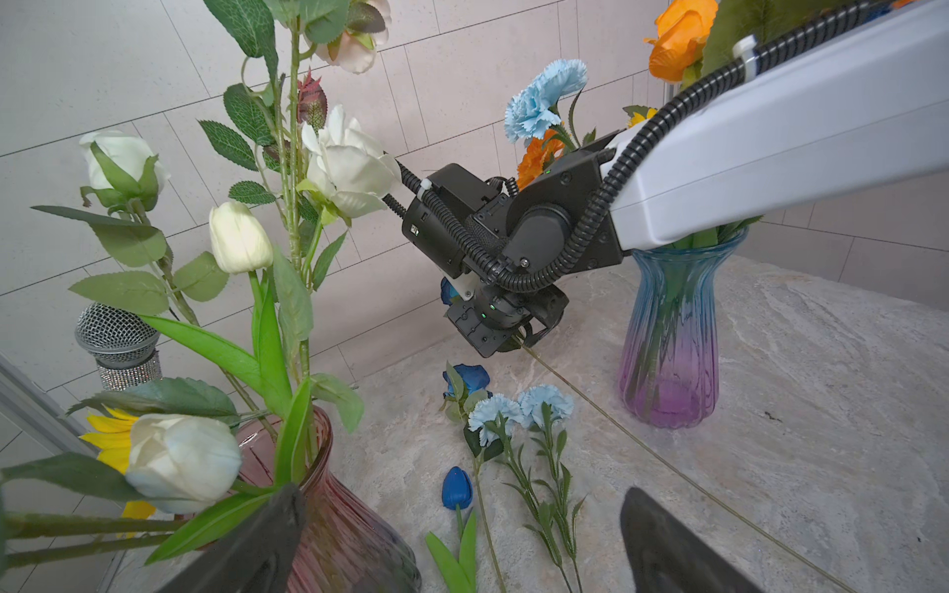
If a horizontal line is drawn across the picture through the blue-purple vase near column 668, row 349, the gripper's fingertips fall below it.
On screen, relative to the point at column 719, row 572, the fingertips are higher.
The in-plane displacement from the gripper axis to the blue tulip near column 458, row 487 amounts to 0.007 meters to the left and 0.253 meters down.
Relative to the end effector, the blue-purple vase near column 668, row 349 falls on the right.
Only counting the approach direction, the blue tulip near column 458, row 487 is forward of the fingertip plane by 0.184 meters.
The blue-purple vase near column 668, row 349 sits 0.354 meters from the camera.
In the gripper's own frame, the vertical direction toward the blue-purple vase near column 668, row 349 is down.
